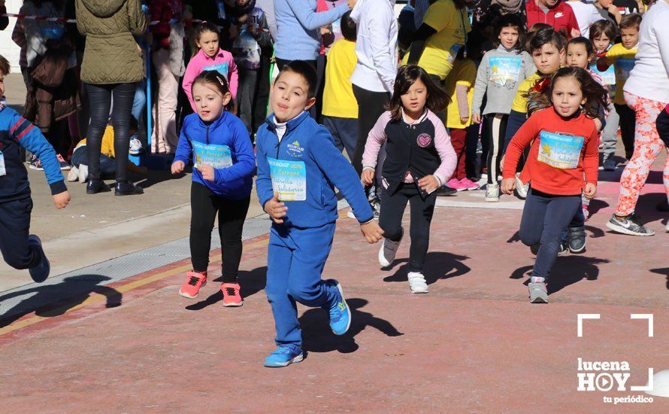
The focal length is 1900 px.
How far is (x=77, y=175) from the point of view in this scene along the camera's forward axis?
20627 mm

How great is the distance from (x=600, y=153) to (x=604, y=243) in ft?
36.5

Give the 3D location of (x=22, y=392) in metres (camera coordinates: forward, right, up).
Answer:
(9.42, -1.55, -0.92)

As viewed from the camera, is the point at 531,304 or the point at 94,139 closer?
the point at 531,304

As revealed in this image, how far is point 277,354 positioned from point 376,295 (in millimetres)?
2992

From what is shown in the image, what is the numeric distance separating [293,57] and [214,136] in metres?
7.85

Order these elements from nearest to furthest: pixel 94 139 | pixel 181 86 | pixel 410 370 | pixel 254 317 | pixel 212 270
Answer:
pixel 410 370, pixel 254 317, pixel 212 270, pixel 94 139, pixel 181 86

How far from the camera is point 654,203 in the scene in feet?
64.3

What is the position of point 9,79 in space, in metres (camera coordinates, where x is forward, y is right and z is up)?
(39.64, -6.80, 2.66)

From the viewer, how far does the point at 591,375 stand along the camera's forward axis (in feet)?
31.7

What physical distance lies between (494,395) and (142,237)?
7.60 m

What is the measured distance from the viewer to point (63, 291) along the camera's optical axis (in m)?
13.1

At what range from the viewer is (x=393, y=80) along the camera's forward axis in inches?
688

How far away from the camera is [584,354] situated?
1034 cm

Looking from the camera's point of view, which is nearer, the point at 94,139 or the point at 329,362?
the point at 329,362

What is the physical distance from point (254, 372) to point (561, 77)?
4.21 metres

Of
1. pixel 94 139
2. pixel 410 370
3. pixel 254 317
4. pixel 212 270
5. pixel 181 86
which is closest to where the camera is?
pixel 410 370

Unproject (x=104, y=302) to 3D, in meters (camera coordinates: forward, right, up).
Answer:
(12.66, -1.54, -0.64)

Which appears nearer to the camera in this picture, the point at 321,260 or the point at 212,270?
the point at 321,260

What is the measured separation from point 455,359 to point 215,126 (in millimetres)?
2937

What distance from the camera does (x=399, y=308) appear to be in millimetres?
12311

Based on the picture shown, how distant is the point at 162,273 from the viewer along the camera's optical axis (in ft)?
46.2

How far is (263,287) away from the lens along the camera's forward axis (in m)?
13.5
